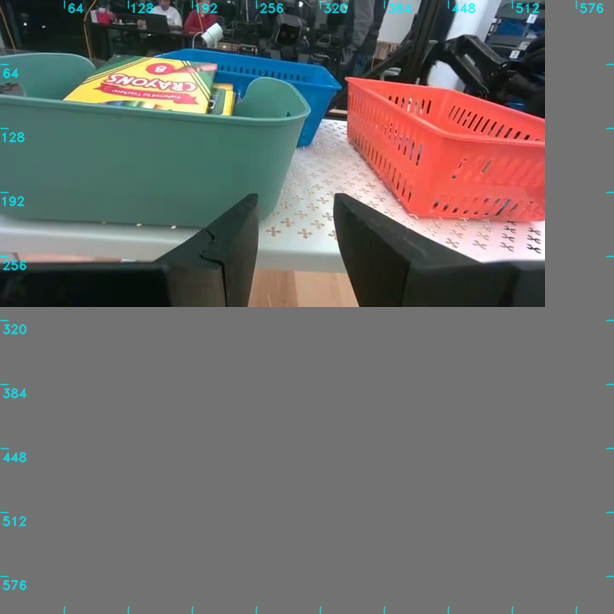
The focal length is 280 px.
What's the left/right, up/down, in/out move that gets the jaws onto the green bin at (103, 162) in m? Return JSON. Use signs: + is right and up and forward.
{"right_m": -0.089, "up_m": 0.010, "forward_m": 0.020}

